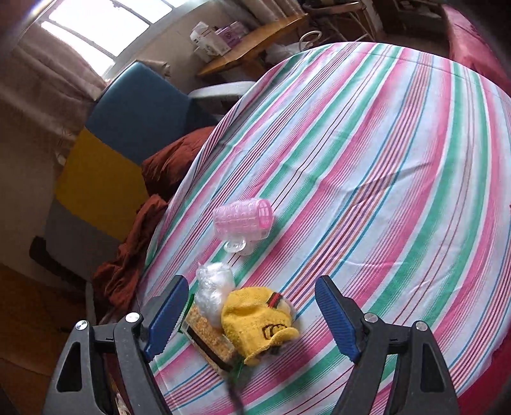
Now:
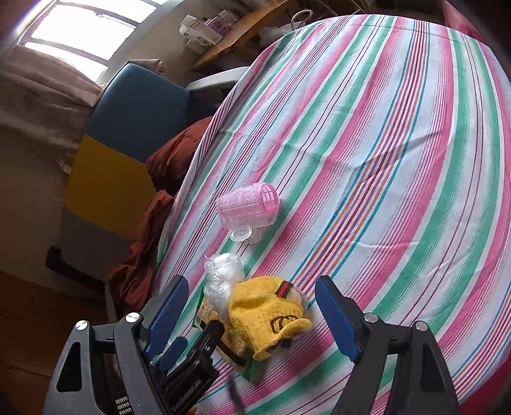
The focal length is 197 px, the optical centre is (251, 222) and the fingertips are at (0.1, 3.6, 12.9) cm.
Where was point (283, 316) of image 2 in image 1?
[274, 324]
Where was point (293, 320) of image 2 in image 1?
[283, 328]
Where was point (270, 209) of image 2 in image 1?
[265, 224]
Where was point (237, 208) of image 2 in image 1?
[233, 221]
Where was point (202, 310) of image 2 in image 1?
[190, 316]
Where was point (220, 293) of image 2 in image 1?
[212, 300]
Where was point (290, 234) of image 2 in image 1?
[282, 249]
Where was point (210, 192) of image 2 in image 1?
[205, 202]
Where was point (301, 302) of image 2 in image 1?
[290, 312]
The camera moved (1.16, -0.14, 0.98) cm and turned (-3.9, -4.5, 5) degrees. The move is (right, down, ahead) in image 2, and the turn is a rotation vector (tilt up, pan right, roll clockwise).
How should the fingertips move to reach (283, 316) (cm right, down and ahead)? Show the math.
Same point in image 1: (274, 324)
Lens distortion: large, but it mostly cancels out here
With the camera's turn undone = (274, 324) rotated by (3.9, 4.5, -5) degrees = (297, 306)
Shift in x = 297 - 283 = 14 px
Pixels from centre = 297 - 251 = 46 px
Depth = (focal length * move right - pixels from centre * move ahead) / shift = (197 * 1.16 - 46 * 0.98) / 14 = (228.52 - 45.08) / 14 = 183.44 / 14 = 13.1 cm
Right of the camera ≈ 2.4 cm
Down from the camera ≈ 6.8 cm
From the fingertips = (right, down, depth) - fingertips = (2.4, 6.8, 13.1) - (0.1, 3.6, 12.9) = (2.3, 3.2, 0.2) cm
Between the fingers? no
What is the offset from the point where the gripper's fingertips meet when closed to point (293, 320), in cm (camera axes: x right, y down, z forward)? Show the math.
Same point in image 1: (283, 328)
Lens distortion: large, but it mostly cancels out here
With the camera's turn undone = (283, 328) rotated by (3.9, 4.5, -5) degrees = (306, 309)
Shift in x = 306 - 293 = 13 px
Pixels from centre = 306 - 251 = 55 px
Depth = (focal length * move right - pixels from centre * move ahead) / shift = (197 * 1.16 - 55 * 0.98) / 13 = (228.52 - 53.9) / 13 = 174.62 / 13 = 13.4 cm
Right of the camera ≈ 3.3 cm
Down from the camera ≈ 7.4 cm
From the fingertips = (right, down, depth) - fingertips = (3.3, 7.4, 13.4) - (0.1, 3.6, 12.9) = (3.2, 3.8, 0.5) cm
Between the fingers? no
